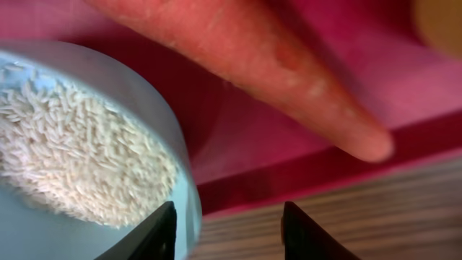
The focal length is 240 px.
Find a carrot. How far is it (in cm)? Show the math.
Location: (274, 66)
Opposite edges: (234, 85), (275, 14)
Apparent size = √((275 - 234)² + (85 - 14)²) = 82 px
True size ≈ 2.7 cm
Depth = focal length × true size / apparent size = 240 × 2.7 / 82 = 7.9 cm
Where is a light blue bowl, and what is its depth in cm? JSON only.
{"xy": [29, 242], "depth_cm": 11.7}
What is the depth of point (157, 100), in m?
0.106
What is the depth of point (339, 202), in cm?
14.7
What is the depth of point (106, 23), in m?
0.098
